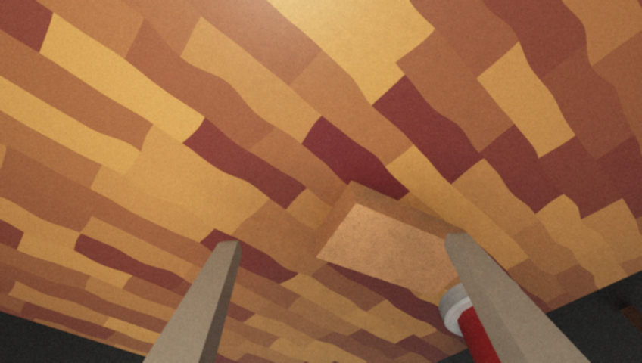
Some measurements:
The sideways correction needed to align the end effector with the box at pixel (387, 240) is 44 millimetres right.
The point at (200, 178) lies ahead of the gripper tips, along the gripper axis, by 102 millimetres.
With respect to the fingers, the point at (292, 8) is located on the left.
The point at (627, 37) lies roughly 219 millimetres from the fingertips.
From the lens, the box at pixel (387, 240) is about 220 millimetres away.
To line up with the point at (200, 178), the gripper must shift left.
